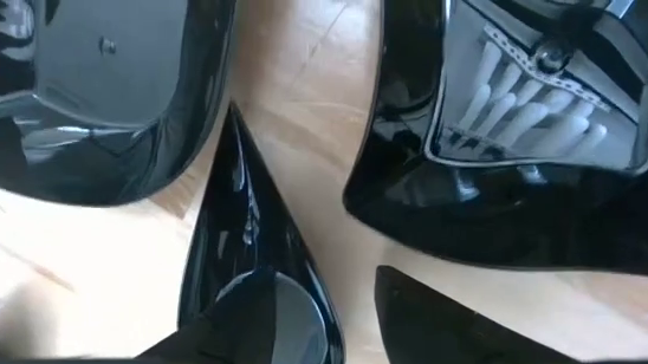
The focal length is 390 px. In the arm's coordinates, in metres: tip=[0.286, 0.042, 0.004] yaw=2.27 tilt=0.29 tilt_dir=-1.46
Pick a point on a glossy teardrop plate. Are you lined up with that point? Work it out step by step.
Glossy teardrop plate: at (303, 325)
Where the gripper would land: (331, 270)
Offset right in the picture ~ -0.007 m
Offset up in the picture ~ -0.016 m
Picture right, in the arm's axes = (cos(yaw), sin(yaw)) = (cos(2.27), sin(2.27)) = (-0.644, 0.765)
Picture up, in the arm's axes = (-sin(yaw), cos(yaw)) = (-0.765, -0.644)
Move = offset right * picture right + offset up * picture up = -0.007 * (-0.644, 0.765) + (-0.016) * (-0.765, -0.644) = (0.017, 0.005) m
Target = tip + move = (0.286, 0.042) + (0.017, 0.005) = (0.303, 0.047) m
Length of the move = sqrt(0.017**2 + 0.005**2) = 0.018 m
Lined up (within 0.02 m)? 0.018 < 0.02, so yes
